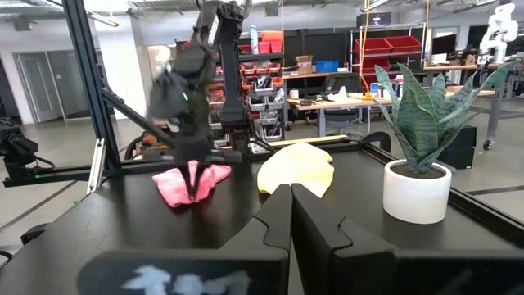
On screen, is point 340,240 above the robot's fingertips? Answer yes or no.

No

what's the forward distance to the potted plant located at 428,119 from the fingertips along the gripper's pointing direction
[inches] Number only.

10.3

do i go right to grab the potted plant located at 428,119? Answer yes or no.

Yes

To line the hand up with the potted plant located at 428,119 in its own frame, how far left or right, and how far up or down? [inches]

right: 8.5, down: 1.4

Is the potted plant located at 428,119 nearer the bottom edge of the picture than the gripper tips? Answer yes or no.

No

